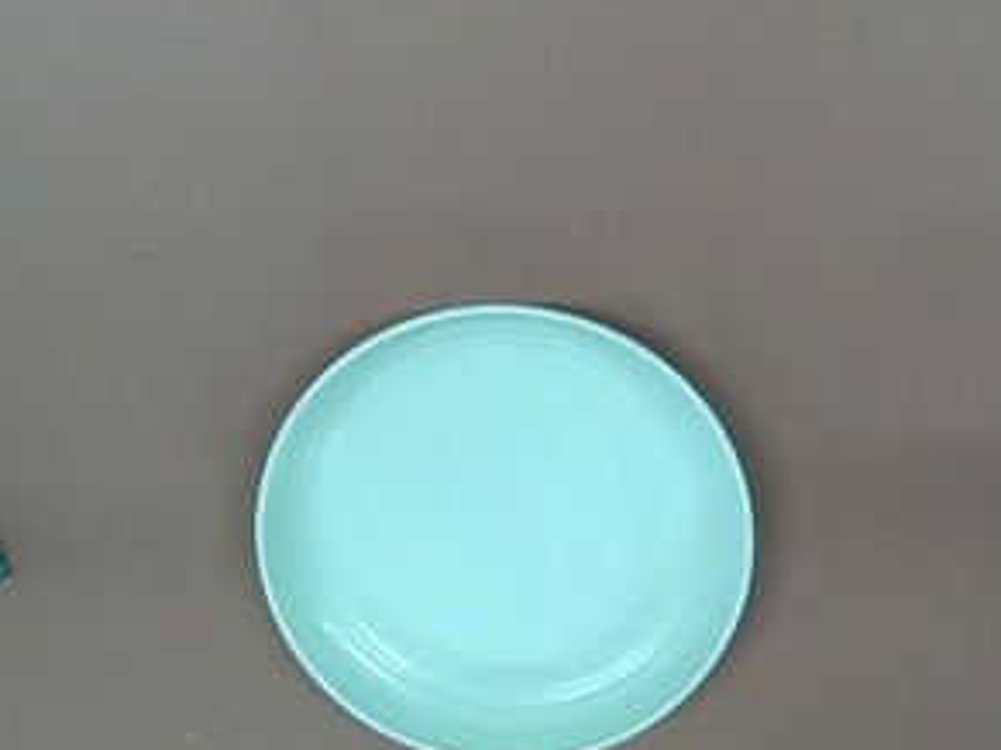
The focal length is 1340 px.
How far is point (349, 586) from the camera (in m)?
0.56
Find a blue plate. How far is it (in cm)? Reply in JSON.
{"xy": [503, 510], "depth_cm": 55.1}
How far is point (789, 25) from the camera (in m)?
0.50
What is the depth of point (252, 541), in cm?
55.8
